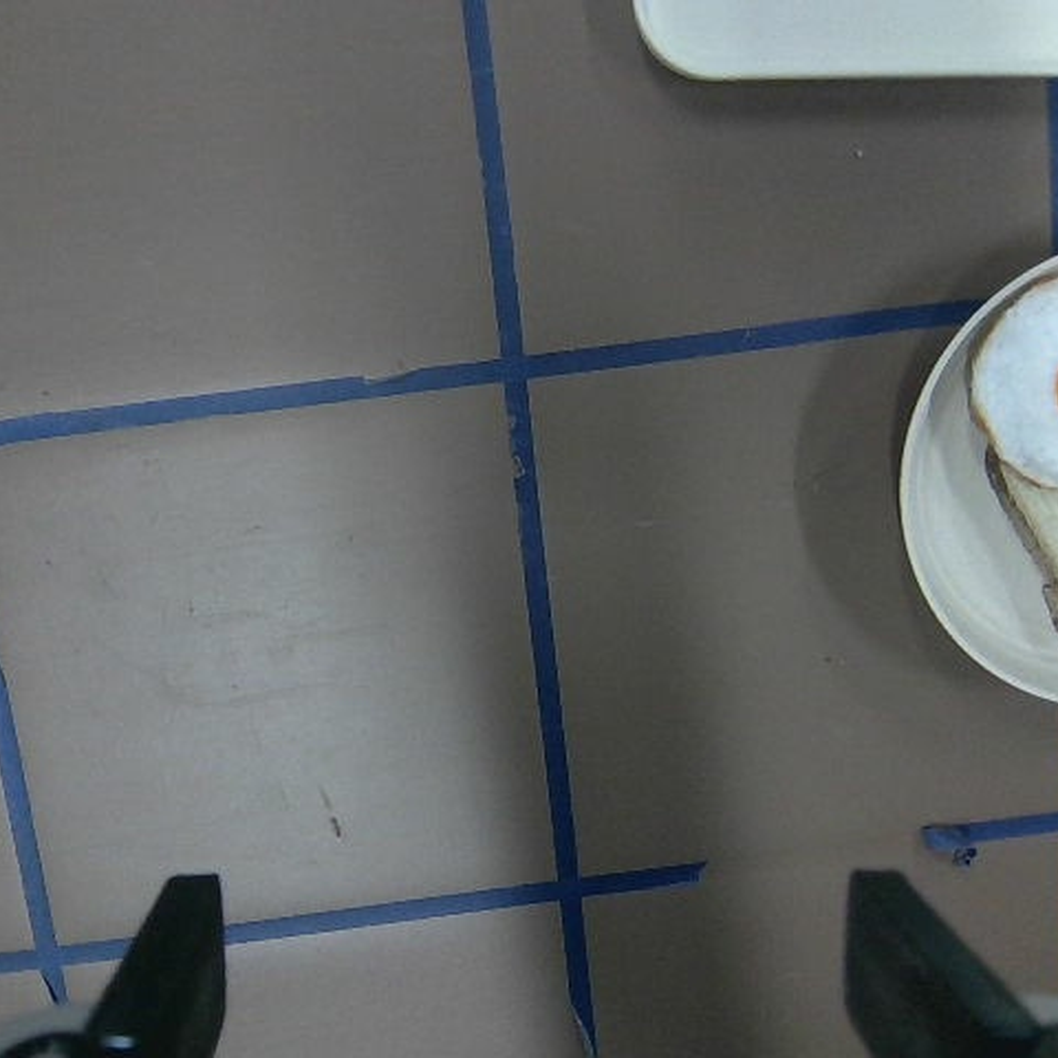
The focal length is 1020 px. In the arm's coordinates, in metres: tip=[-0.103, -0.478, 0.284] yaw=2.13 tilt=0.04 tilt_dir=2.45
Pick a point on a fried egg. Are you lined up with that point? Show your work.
Fried egg: at (1054, 375)
Where the gripper would land: (453, 598)
Error right in the picture ≈ 0.245 m
Error up in the picture ≈ 0.091 m
Picture right, in the arm's axes = (cos(yaw), sin(yaw)) = (cos(2.13), sin(2.13)) = (-0.531, 0.848)
Picture up, in the arm's axes = (-sin(yaw), cos(yaw)) = (-0.848, -0.531)
Move = error right · picture right + error up · picture up = 0.245 · (-0.531, 0.848) + 0.091 · (-0.848, -0.531) = (-0.207, 0.159) m
New position = tip + move = (-0.103, -0.478) + (-0.207, 0.159) = (-0.310, -0.319) m
Distance to move = √((-0.207)² + 0.159²) = 0.261 m
Lined up (within 0.02 m)? 0.261 ≥ 0.02, so no
